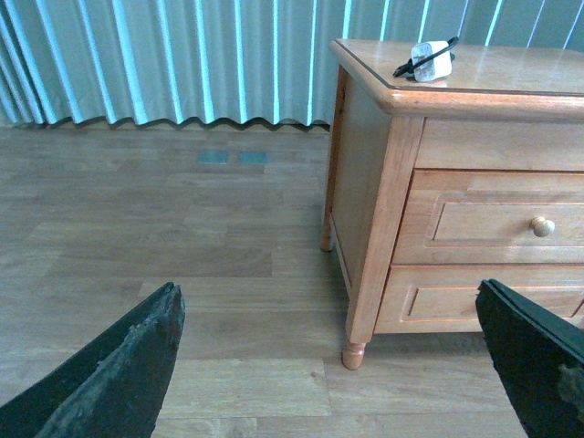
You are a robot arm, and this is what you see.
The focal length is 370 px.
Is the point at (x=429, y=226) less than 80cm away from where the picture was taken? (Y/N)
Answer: Y
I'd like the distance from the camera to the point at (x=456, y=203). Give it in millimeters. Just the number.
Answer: 457
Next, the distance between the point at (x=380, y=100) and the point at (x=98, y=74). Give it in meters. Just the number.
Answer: 1.600
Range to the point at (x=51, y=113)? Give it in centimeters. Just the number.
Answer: 168.0
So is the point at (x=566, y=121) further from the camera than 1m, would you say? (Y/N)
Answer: N
